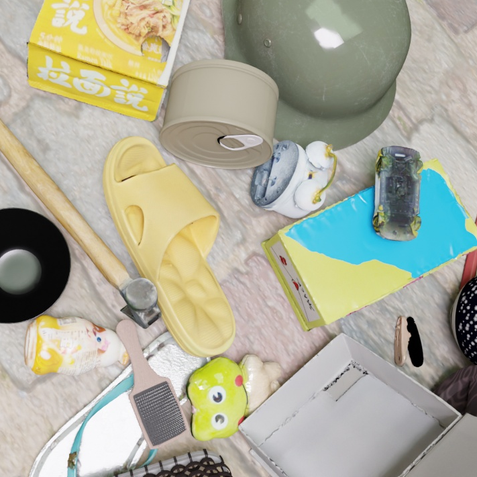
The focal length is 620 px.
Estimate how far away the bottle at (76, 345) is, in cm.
65.7
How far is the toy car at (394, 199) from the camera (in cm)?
66.8
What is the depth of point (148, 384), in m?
0.636
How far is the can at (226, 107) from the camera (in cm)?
69.4
